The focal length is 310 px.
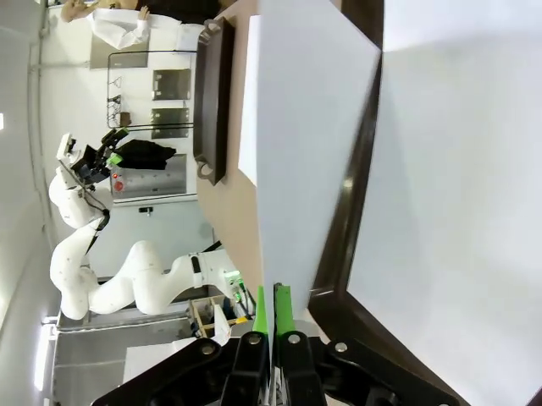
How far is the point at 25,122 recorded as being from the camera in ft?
9.42

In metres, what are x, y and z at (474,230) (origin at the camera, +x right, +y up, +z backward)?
(0.133, -0.012, -0.171)

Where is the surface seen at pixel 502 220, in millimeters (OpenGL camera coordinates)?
(141, -5, -151)

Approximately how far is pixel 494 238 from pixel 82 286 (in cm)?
115.1

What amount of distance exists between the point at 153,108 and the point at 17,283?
2.93 metres

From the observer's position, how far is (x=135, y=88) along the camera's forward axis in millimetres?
3708

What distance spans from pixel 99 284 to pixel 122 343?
3100 millimetres

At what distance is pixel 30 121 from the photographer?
2.98 metres

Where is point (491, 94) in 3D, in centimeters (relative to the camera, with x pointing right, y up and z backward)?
(13.6, 7.3, -14.5)

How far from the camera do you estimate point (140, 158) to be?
3.93 m

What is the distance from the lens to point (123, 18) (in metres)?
1.63

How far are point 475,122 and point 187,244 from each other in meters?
5.19

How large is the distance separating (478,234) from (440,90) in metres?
0.10

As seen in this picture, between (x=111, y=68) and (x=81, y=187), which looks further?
(x=111, y=68)

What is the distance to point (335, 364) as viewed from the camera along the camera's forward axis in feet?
0.30

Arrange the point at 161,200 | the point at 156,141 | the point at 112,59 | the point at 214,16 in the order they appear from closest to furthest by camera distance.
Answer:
1. the point at 214,16
2. the point at 112,59
3. the point at 156,141
4. the point at 161,200

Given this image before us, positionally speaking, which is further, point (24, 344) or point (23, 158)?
point (23, 158)

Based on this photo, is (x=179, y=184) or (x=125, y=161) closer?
(x=125, y=161)

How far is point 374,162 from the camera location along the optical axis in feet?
0.84

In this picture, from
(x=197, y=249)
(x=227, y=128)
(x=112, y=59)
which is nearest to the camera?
(x=227, y=128)

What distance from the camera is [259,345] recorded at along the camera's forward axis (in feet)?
0.32

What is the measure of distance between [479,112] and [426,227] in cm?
9.4

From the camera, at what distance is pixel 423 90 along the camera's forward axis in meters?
0.20
